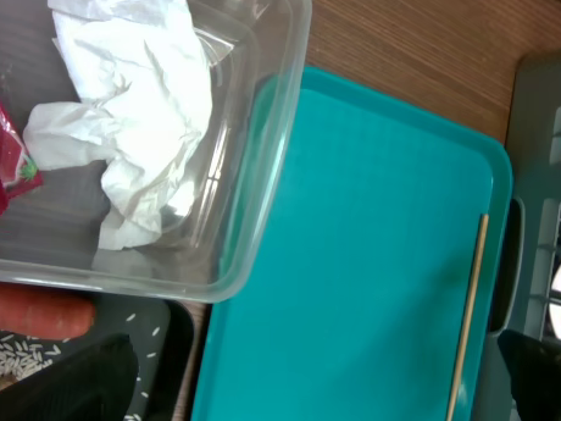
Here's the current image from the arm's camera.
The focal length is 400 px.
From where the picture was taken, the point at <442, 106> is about 390 mm away.
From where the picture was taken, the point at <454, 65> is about 393 mm away.
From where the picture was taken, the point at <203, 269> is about 298 mm away.
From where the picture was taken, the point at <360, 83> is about 352 mm away.
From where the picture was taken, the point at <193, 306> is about 306 mm away.
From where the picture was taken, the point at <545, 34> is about 445 mm away.
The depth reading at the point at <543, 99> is 396 mm.
